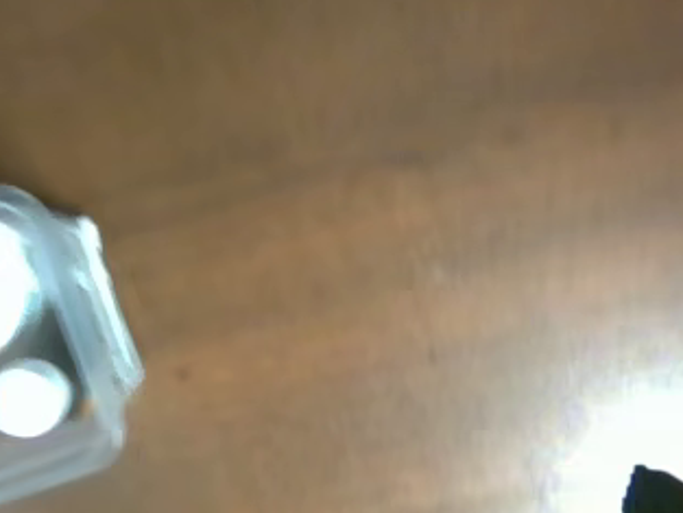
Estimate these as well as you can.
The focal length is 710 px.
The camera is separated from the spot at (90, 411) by 0.317 meters.
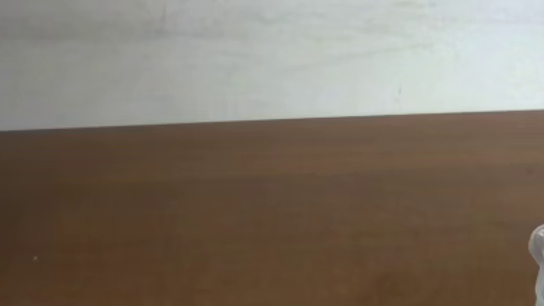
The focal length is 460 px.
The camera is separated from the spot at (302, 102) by 0.615 meters.
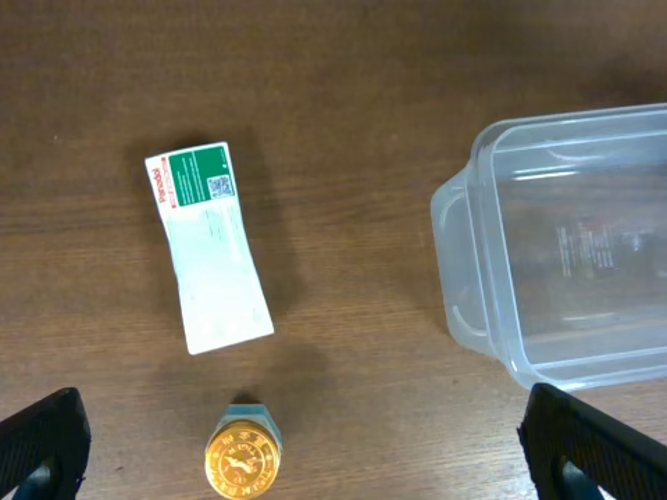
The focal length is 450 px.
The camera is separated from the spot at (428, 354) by 0.307 meters.
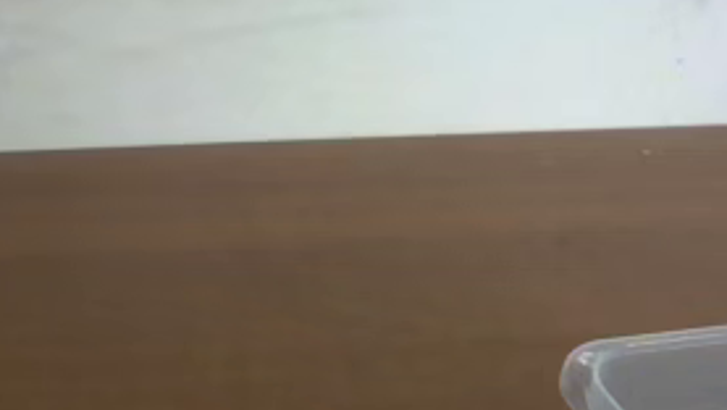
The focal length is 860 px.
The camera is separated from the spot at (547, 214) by 0.564 meters.
